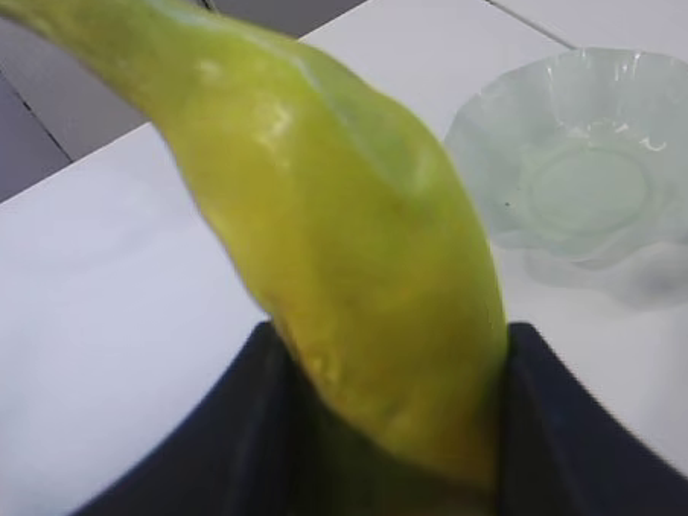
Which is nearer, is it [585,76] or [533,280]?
[533,280]

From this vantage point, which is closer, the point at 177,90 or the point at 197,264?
the point at 177,90

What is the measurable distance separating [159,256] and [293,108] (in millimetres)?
633

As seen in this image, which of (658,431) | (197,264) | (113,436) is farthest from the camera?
(197,264)

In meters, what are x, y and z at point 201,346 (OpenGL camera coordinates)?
(-0.112, -0.069, -0.612)

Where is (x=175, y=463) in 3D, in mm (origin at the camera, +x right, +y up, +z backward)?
(-17, -21, -82)

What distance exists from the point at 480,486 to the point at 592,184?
19.86 inches

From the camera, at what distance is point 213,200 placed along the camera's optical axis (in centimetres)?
9.8

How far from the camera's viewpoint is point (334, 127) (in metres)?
0.094

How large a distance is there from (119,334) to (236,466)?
1.980 ft

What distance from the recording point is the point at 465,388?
10.1cm

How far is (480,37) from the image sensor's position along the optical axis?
76.0cm

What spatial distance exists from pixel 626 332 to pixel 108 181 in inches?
22.18

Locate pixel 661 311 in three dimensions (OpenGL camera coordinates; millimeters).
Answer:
(209, -35, -487)

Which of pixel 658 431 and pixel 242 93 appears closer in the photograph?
pixel 242 93

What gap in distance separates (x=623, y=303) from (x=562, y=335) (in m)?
0.047

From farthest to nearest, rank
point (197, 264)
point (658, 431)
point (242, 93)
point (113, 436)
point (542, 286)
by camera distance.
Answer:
point (197, 264), point (113, 436), point (542, 286), point (658, 431), point (242, 93)

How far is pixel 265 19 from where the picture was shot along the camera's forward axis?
56.51 inches

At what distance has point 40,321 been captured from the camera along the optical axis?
703mm

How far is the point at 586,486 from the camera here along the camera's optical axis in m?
0.075

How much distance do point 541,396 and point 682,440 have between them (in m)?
0.389

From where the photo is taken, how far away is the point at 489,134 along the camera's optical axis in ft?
1.976

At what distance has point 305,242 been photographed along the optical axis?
0.307 ft
